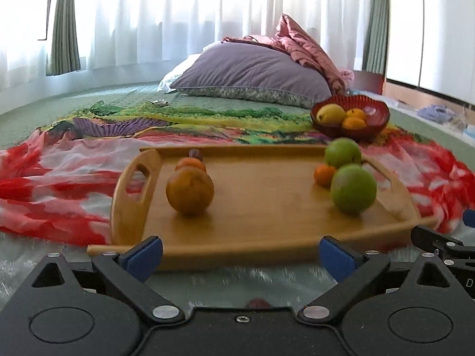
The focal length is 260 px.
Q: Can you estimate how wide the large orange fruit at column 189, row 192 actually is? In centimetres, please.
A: 5.0 centimetres.
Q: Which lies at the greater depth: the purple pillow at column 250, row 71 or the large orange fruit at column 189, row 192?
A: The purple pillow.
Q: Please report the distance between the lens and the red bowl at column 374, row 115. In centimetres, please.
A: 62.0 centimetres.
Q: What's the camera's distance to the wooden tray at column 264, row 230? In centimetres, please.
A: 26.5 centimetres.
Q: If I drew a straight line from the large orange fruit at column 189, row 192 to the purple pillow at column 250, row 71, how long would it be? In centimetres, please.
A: 84.1 centimetres.
